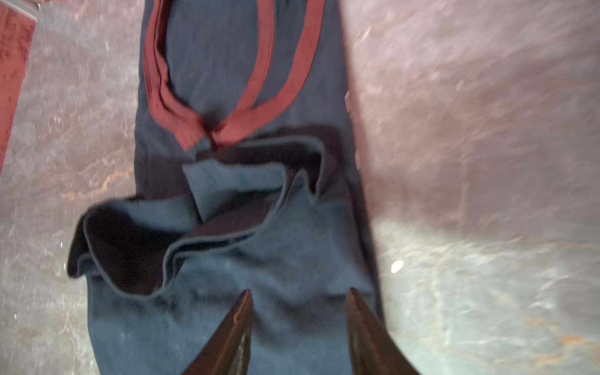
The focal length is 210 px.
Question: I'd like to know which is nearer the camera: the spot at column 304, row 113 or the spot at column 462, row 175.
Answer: the spot at column 462, row 175

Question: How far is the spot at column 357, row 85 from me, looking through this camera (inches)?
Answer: approx. 6.9 inches

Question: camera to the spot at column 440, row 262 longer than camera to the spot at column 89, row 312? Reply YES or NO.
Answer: NO

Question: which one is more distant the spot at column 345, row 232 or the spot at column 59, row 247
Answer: the spot at column 59, row 247

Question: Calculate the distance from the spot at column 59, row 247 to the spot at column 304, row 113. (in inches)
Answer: approx. 15.3 inches

